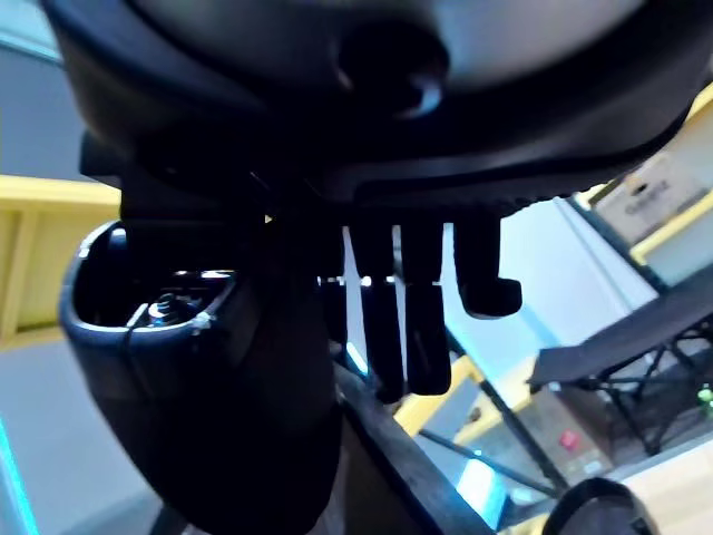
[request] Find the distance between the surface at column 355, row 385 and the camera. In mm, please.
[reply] Looks like 92 mm.
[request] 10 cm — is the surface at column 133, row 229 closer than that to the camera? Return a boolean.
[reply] True
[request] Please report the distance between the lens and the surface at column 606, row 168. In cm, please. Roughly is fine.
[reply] It's roughly 7 cm from the lens.
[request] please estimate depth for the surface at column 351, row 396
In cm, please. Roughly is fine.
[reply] The depth is 9 cm.
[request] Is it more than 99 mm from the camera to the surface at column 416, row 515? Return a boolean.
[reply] False
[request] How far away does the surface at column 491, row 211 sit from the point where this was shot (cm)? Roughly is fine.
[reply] Approximately 9 cm.
